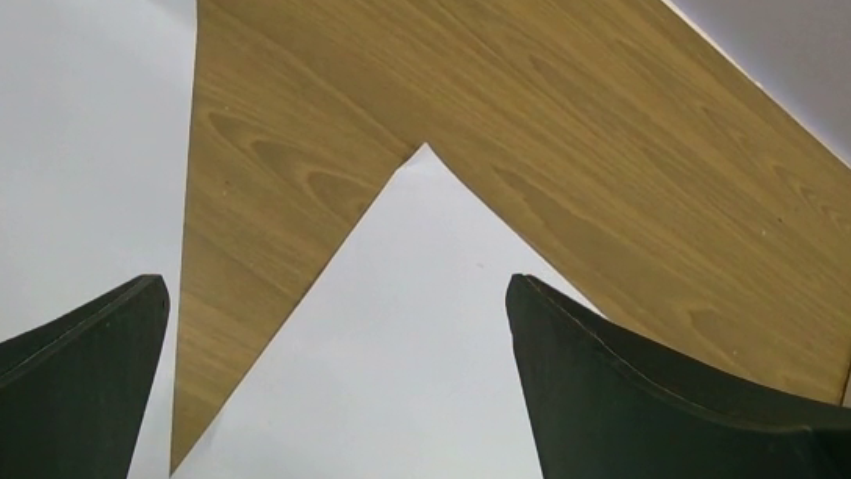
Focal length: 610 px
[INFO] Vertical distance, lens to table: 32 cm
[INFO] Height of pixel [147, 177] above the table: 0 cm
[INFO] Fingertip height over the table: 18 cm
